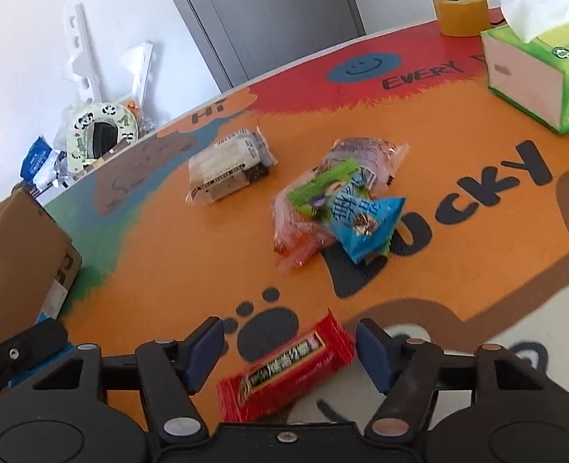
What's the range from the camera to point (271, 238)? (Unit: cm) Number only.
24.2
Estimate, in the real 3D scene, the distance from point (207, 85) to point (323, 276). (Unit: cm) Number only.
183.7
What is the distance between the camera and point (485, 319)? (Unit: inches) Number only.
5.7
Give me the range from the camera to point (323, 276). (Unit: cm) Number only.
20.3
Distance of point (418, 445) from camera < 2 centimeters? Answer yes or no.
No
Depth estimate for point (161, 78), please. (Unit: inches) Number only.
66.9
